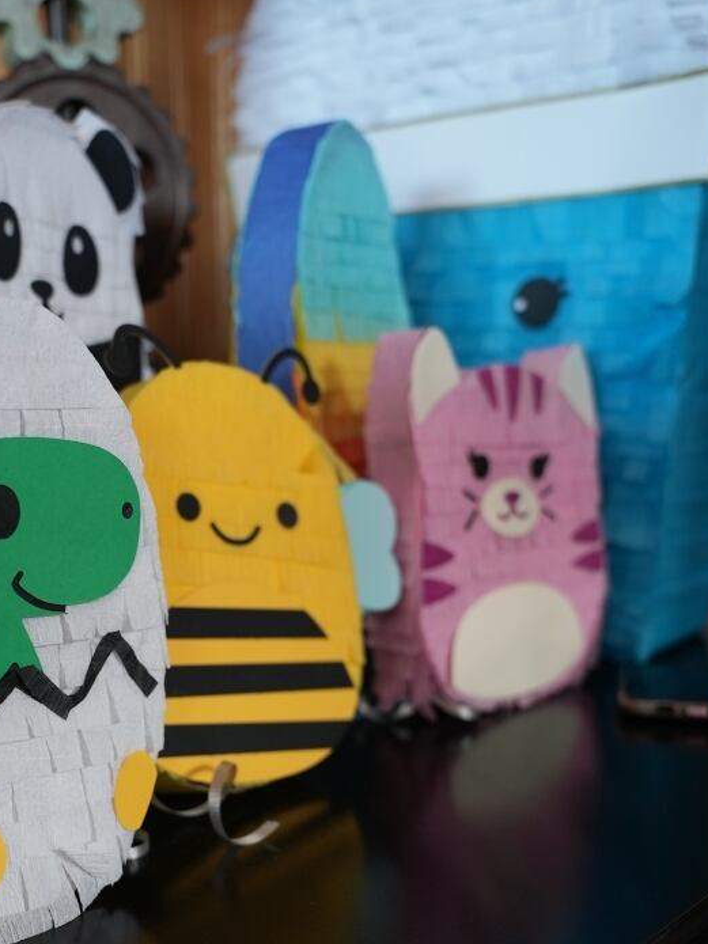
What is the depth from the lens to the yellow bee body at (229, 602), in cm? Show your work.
Edge pixels: (214, 362), (253, 788)
Actual size across the line of sight: about 21.4 cm
Size in pixels = sqrt((253 - 214)^2 + (788 - 362)^2) = 428 px
Focal length: about 1070 px
Distance = focal length * actual size / size in pixels = 1070 * 21.4 / 428 = 53.5 cm
